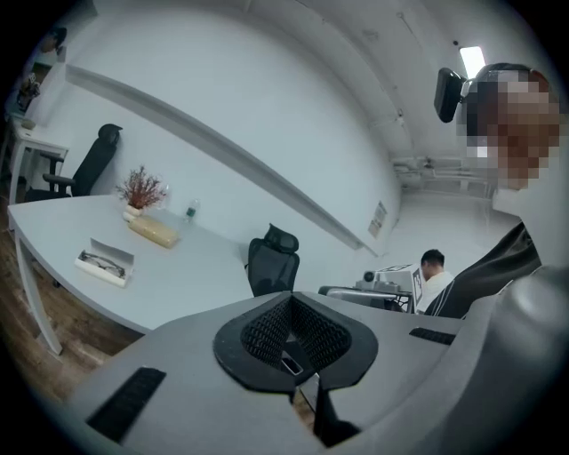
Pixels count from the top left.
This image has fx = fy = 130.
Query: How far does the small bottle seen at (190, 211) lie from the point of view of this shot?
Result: 94.7 centimetres
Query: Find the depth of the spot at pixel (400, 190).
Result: 222.6 centimetres
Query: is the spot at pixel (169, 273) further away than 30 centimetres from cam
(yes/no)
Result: Yes
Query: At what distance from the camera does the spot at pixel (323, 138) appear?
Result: 120.3 centimetres
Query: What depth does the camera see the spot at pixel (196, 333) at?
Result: 4.9 centimetres
